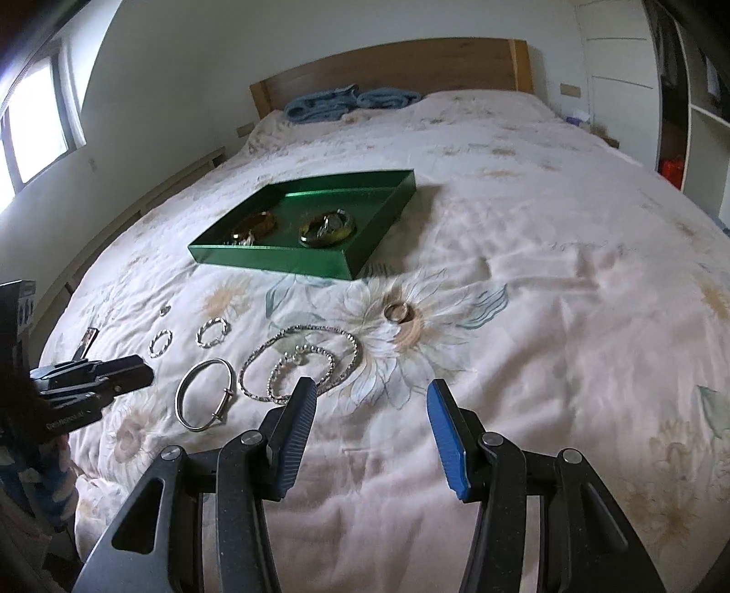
point <198, 288> distance to camera: 12.7 inches.
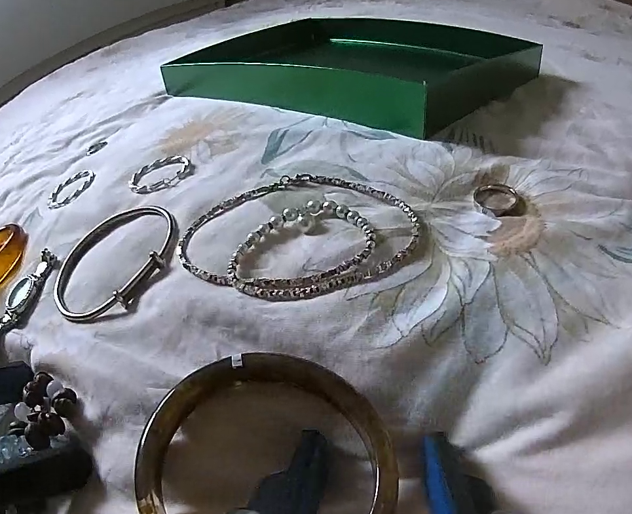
point <239, 429> distance to camera: 4.1 inches.
